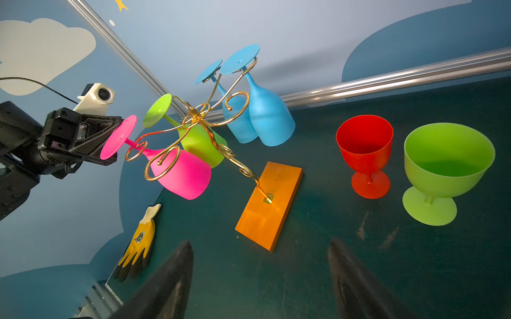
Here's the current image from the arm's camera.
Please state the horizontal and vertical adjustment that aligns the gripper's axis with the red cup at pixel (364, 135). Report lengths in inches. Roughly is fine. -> 8 in to the right, 2 in down
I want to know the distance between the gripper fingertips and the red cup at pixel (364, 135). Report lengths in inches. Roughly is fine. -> 13 in
